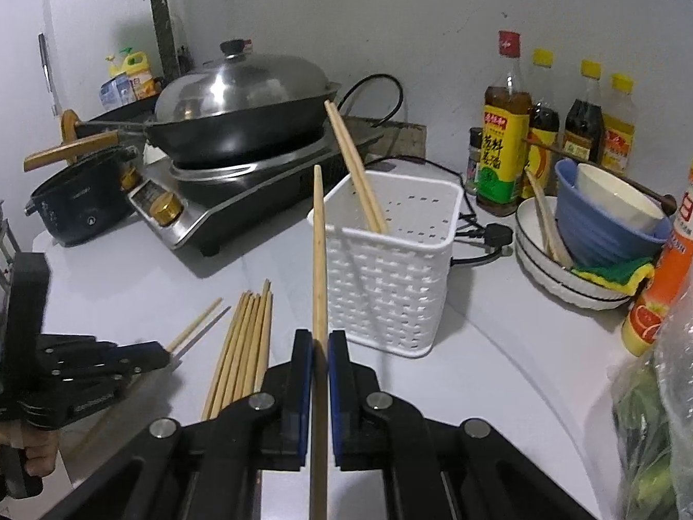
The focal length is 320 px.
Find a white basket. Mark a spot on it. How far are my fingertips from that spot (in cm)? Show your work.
Where the fingertips would meet: pixel (319, 341), depth ≈ 12.9 cm
White basket: pixel (385, 283), depth ≈ 21.6 cm
Ahead = object depth − fingertip depth = 21.6 − 12.9 = 8.7 cm
Right of the fingertips ≈ 4.6 cm
Down from the fingertips ≈ -1.7 cm
Total distance = √(ahead² + right² + down²) = √(8.7² + 4.6² + (-1.7)²) = 10.0 cm
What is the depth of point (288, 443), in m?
0.067
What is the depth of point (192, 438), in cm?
6.6
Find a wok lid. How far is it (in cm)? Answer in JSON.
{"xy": [239, 82], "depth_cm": 37.0}
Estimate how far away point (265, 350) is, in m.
0.271
